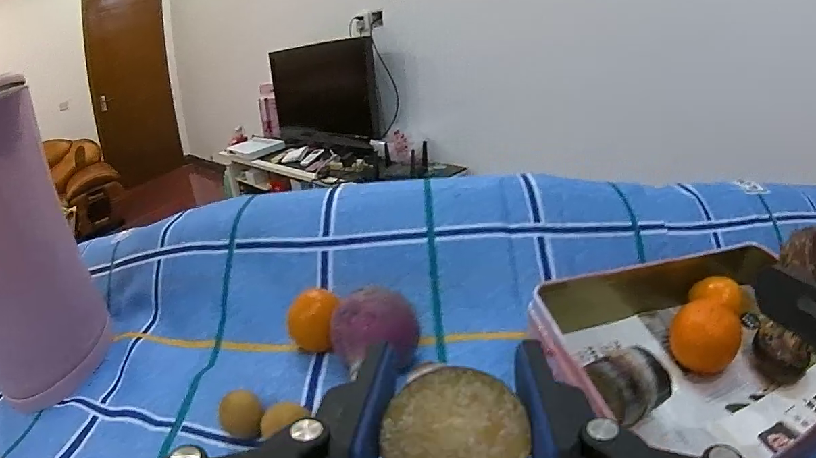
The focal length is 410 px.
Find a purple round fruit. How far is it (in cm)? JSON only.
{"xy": [373, 315], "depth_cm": 21.5}
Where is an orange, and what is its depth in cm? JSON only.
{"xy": [704, 330], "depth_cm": 20.4}
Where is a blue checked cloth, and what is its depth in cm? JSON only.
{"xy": [201, 287], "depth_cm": 27.5}
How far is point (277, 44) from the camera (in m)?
2.040
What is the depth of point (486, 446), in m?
0.084
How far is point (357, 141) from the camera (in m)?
1.692
